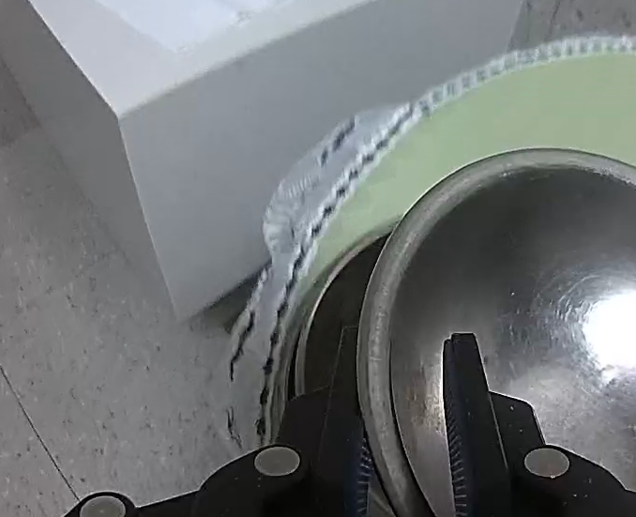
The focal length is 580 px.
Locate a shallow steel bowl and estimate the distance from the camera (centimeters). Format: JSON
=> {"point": [581, 313], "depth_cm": 15.7}
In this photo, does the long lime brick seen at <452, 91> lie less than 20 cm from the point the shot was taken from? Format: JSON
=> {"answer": null}
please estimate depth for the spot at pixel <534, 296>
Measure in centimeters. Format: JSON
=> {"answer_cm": 15.5}
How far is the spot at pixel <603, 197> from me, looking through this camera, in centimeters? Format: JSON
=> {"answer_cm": 15.3}
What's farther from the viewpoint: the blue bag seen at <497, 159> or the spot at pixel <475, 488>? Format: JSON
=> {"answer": null}
